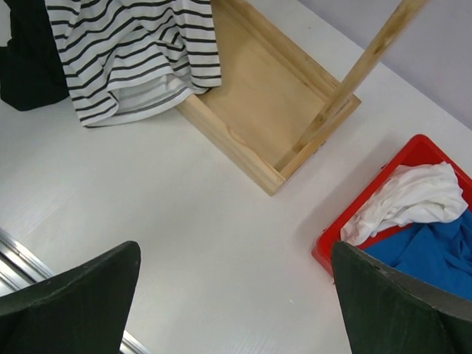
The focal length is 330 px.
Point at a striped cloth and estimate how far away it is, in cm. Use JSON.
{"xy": [135, 56], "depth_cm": 50.6}
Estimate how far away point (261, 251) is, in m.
0.515
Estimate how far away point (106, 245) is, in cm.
47.4
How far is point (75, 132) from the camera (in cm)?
51.7
